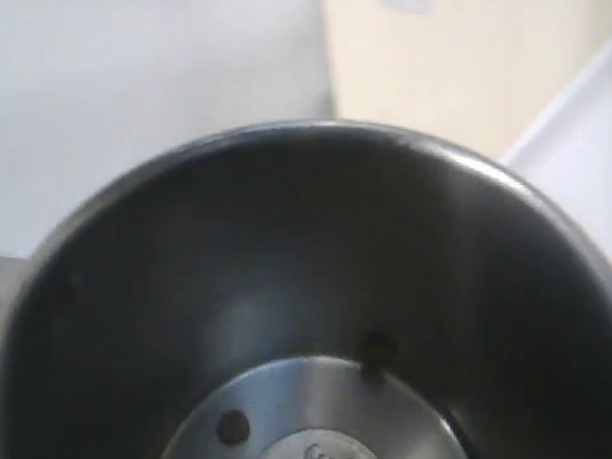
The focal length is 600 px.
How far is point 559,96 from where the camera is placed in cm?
31.3

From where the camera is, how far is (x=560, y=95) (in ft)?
1.024

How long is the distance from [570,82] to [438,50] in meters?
0.090

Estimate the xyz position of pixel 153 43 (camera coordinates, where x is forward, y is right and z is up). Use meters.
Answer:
(0.349, -0.088, 0.108)

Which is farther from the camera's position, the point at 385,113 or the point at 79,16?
the point at 385,113

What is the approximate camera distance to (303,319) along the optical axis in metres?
0.107

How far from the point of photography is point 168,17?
353 mm

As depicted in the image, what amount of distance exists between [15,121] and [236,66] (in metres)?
0.139

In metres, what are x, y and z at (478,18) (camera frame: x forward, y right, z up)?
(0.339, 0.099, 0.120)

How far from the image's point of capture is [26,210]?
0.317 meters

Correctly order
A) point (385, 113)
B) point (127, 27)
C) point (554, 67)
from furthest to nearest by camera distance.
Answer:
point (385, 113), point (127, 27), point (554, 67)

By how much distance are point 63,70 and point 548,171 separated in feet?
0.880

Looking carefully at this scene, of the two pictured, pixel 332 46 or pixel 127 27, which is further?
pixel 332 46

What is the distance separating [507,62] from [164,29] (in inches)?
7.80

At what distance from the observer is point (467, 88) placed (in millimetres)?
359

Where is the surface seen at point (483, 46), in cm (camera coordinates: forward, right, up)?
(34.2, 10.3, 10.5)

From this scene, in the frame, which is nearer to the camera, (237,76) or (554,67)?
(554,67)

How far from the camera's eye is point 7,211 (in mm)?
312

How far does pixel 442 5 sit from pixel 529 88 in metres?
0.076

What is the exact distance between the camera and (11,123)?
30.8 cm

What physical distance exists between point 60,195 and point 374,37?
0.226 m

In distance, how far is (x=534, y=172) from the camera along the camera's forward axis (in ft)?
1.111

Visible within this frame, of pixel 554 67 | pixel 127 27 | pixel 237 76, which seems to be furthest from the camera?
pixel 237 76
